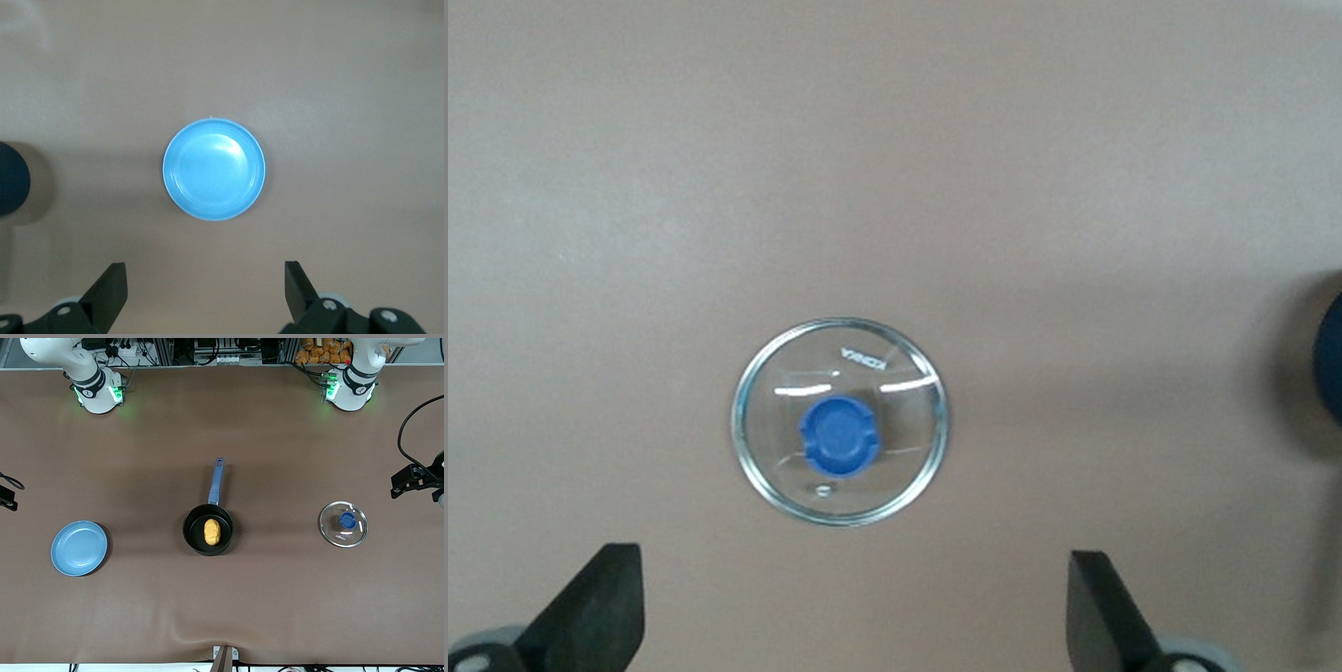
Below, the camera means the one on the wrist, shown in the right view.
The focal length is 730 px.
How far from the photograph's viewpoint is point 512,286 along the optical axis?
1.876 feet

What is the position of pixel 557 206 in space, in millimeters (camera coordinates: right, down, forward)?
(-266, -103, 567)

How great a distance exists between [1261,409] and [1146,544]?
0.150m

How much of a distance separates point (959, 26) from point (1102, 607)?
532mm

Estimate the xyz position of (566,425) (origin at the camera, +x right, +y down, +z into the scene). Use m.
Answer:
(-0.265, 0.071, 0.585)

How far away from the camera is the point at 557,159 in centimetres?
56.4

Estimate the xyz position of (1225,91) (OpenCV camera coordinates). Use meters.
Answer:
(0.272, -0.201, 0.584)

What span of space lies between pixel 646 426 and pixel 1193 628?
19.46 inches

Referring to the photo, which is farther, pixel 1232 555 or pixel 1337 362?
pixel 1232 555

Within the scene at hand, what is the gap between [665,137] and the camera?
0.566 meters

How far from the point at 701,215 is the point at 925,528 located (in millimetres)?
315

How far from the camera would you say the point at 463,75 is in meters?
0.554

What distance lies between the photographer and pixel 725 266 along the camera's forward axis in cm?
57.9

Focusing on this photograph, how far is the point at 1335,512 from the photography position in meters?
0.623

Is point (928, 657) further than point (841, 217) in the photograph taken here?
Yes

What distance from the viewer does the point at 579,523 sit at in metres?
0.593

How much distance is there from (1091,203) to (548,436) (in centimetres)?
47.9

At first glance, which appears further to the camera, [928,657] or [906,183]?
[928,657]

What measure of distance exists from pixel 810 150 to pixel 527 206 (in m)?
0.227

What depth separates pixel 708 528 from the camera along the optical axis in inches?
23.55

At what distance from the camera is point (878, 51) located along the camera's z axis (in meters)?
0.568
